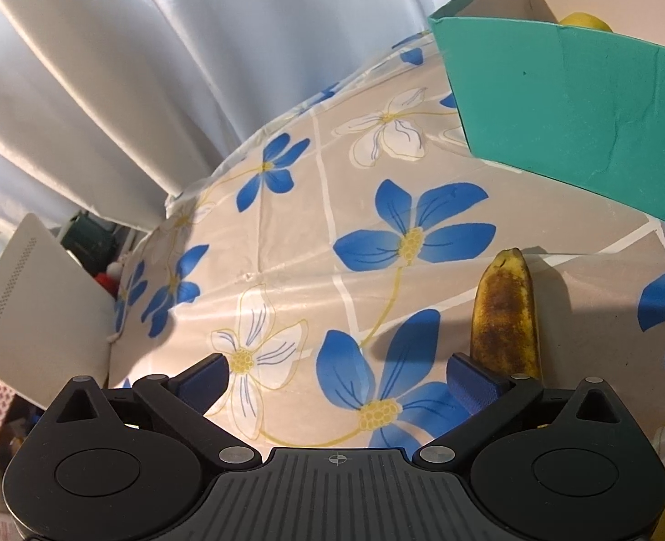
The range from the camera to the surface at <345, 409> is 7.1 in.
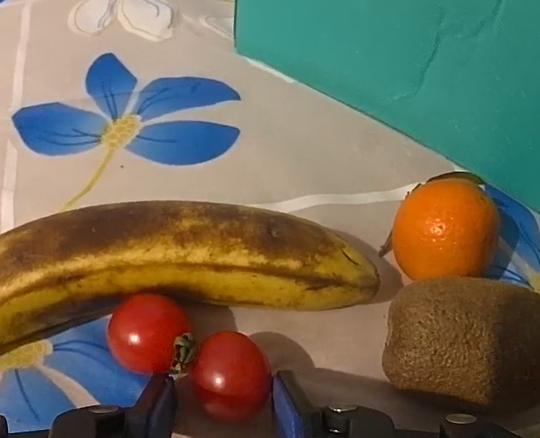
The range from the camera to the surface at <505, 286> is 6.6 in.
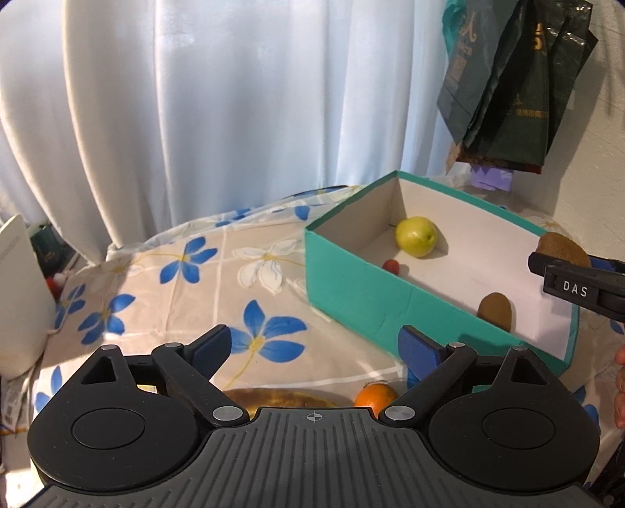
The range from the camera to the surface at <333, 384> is 11.1 in.
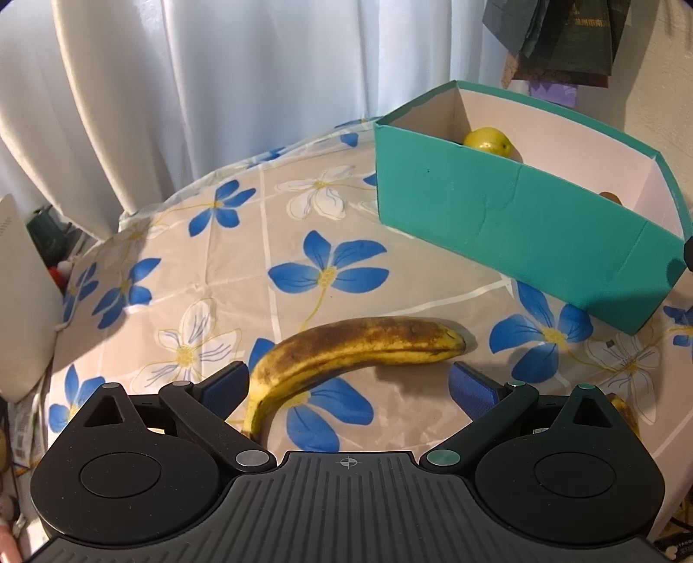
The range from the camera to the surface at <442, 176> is 9.7 in.
